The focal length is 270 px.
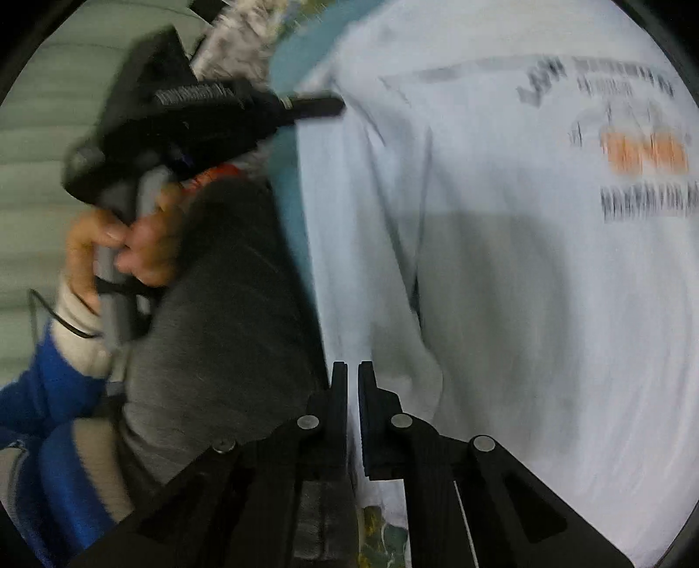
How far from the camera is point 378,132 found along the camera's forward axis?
0.164 m

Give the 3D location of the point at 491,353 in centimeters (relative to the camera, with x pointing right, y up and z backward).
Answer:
(7.6, -2.9, -12.7)

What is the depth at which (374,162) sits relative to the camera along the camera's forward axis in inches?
6.54

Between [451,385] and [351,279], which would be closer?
[451,385]

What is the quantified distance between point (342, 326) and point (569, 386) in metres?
0.147

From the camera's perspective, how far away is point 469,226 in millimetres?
134

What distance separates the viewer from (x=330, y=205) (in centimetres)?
18.3

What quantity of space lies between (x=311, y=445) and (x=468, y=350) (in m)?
0.100

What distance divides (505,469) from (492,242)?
0.110 m

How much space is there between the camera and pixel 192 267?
19.2cm

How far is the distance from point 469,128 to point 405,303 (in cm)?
11.8

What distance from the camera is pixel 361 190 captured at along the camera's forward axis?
16.8 centimetres

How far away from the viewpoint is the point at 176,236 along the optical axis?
16.1 centimetres

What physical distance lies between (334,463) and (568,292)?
0.129 meters

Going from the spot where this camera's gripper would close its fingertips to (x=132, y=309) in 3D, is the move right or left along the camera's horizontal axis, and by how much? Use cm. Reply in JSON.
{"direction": "left", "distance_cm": 14.7}

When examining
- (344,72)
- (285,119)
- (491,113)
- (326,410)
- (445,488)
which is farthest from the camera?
(344,72)

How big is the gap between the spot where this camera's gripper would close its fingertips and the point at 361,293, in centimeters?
5.9

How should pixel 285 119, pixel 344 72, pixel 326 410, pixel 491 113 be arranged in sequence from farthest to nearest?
pixel 344 72 → pixel 285 119 → pixel 491 113 → pixel 326 410

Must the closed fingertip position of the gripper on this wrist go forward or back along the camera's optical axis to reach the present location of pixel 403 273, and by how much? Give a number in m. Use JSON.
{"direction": "forward", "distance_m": 0.030}

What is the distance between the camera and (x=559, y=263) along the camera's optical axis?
0.337 feet

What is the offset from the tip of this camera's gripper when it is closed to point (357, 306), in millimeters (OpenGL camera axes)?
(5, 32, -46)

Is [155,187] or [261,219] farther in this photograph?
[261,219]

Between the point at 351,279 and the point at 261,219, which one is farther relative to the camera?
the point at 261,219

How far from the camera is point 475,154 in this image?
0.417ft

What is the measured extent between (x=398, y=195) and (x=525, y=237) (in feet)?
0.268

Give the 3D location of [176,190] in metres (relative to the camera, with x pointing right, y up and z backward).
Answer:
(-0.111, 0.070, -0.138)

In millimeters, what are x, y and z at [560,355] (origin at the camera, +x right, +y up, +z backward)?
(107, -28, -103)
